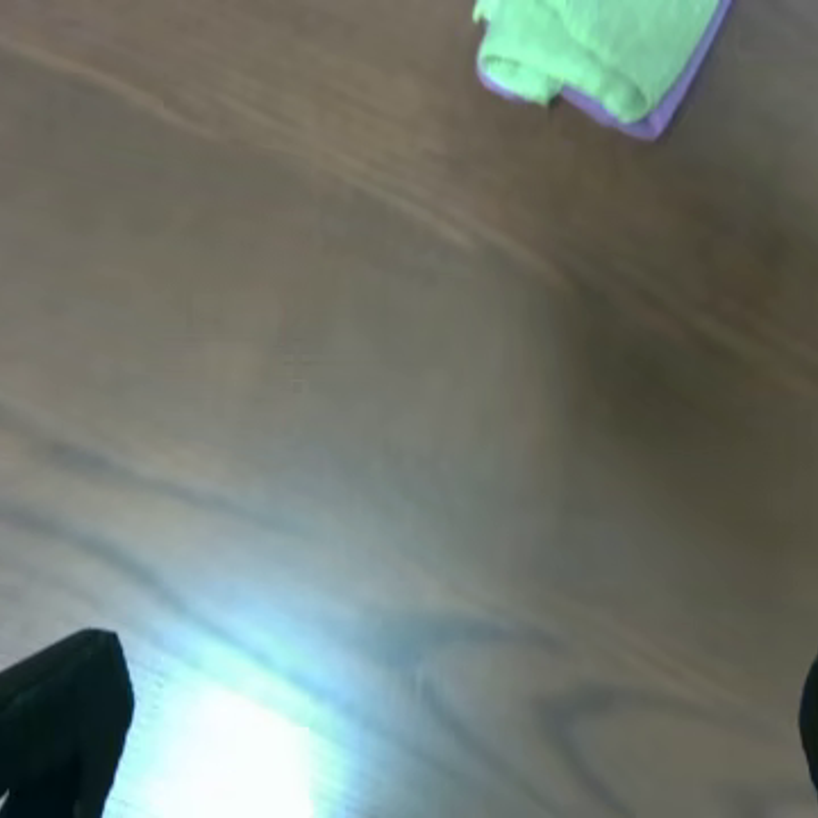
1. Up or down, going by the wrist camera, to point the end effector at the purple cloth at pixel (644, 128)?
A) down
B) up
B) up
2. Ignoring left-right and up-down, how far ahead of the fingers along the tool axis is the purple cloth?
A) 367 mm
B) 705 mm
A) 367 mm
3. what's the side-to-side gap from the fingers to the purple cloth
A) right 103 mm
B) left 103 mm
A) right 103 mm
